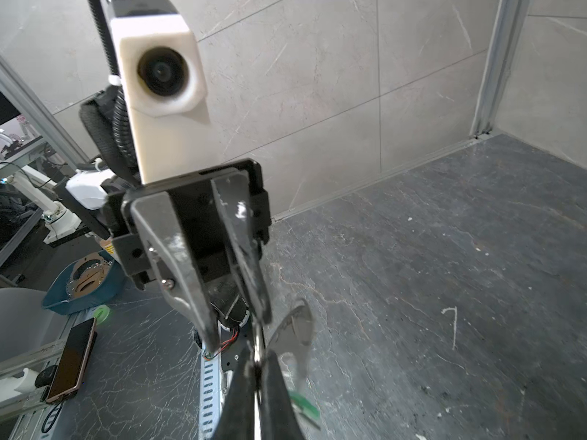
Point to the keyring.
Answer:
(258, 343)

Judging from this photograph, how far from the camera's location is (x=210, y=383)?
443mm

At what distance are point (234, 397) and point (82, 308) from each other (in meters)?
0.835

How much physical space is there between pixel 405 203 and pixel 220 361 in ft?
1.741

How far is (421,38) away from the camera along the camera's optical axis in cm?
60.8

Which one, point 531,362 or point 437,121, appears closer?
point 531,362

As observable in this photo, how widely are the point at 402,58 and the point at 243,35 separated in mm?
376

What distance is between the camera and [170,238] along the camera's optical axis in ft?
0.360

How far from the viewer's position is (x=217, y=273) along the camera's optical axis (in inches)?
6.48

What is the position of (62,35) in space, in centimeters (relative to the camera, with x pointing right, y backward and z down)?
(-43.7, -41.1, -33.0)

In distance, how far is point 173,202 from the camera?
0.436 ft

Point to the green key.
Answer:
(304, 405)

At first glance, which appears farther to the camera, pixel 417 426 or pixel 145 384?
pixel 145 384

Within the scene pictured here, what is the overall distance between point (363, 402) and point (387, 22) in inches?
27.03

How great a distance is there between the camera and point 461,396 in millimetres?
372

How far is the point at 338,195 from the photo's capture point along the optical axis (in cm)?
71.6

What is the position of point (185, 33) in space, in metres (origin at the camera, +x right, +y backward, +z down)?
(-0.044, -0.095, -0.071)

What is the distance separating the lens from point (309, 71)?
1.896ft

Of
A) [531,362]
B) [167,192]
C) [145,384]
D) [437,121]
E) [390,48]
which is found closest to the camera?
[167,192]
